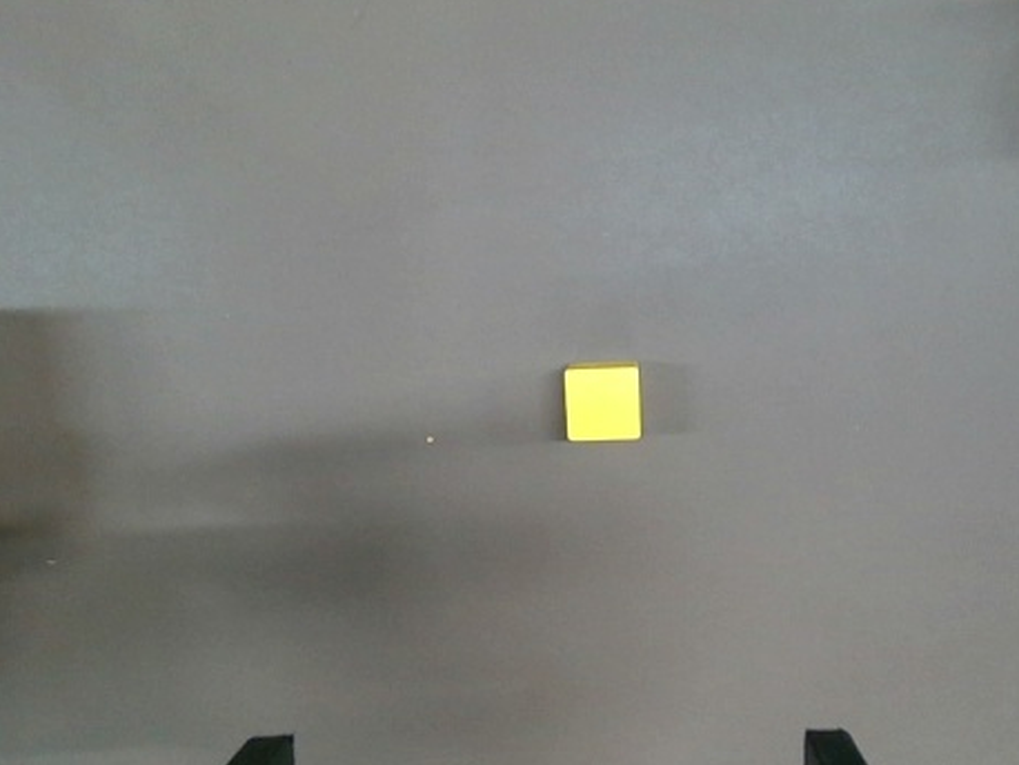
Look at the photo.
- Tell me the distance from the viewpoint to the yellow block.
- 57.6 centimetres
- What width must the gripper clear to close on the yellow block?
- 4.9 centimetres
